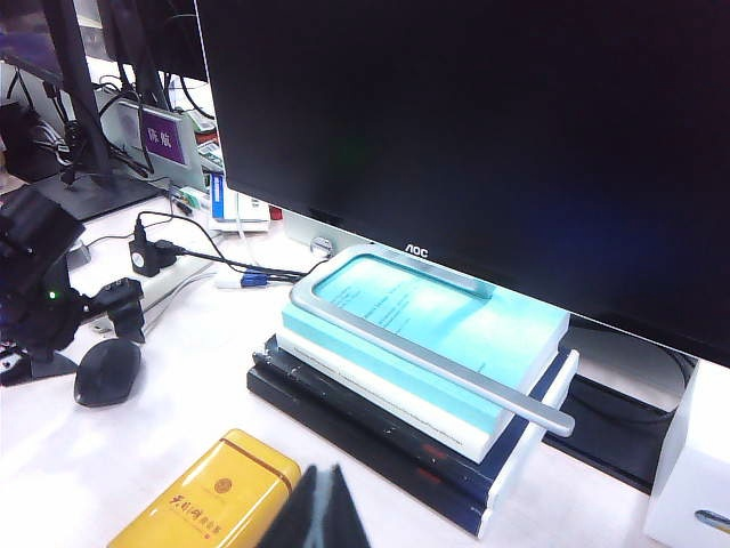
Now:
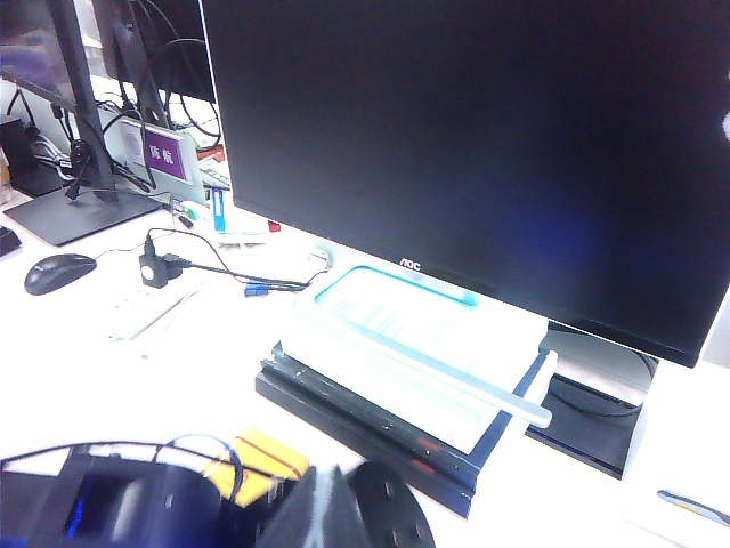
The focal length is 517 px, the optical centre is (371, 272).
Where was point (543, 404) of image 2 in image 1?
[563, 408]
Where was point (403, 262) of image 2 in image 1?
[408, 248]
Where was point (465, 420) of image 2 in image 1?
[476, 425]
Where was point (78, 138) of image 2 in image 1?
[73, 119]
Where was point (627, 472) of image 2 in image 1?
[660, 486]
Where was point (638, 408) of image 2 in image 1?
[670, 414]
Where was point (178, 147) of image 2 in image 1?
[176, 130]
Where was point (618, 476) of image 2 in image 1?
[648, 491]
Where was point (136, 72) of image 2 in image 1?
[135, 53]
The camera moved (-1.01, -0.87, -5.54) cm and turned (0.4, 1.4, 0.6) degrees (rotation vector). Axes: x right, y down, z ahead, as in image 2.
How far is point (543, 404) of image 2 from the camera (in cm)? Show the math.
Same point in image 1: (563, 408)
Lens distortion: small
Corrected for the turn = (563, 408) rotated by (-0.4, -1.4, -0.6) degrees = (551, 409)
Disparity in x = 551 − 543 = 8 px, too small to triangulate
Estimated depth ≈ 63.1 cm
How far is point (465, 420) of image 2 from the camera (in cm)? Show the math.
Same point in image 1: (476, 425)
Lens distortion: small
Corrected for the turn = (476, 425) rotated by (-0.4, -1.4, -0.6) degrees = (465, 427)
Disparity in y = 427 − 420 = 7 px, too small to triangulate
Estimated depth ≈ 51.2 cm
